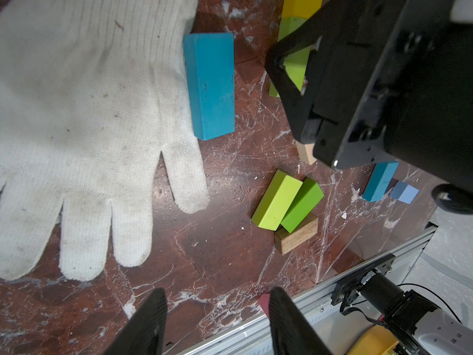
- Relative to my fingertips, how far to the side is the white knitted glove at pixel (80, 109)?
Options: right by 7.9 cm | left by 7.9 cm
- left by 7.9 cm
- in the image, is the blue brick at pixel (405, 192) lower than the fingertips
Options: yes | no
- no
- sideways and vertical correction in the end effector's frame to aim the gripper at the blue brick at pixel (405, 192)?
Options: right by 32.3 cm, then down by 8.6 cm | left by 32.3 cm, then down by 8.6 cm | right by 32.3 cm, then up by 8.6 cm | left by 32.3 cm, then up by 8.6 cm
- right by 32.3 cm, then down by 8.6 cm
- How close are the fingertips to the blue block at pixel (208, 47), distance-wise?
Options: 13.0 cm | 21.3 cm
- 13.0 cm
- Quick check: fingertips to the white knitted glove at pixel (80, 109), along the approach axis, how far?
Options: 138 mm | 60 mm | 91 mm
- 60 mm
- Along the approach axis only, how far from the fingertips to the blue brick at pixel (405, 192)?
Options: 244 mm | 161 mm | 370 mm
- 244 mm
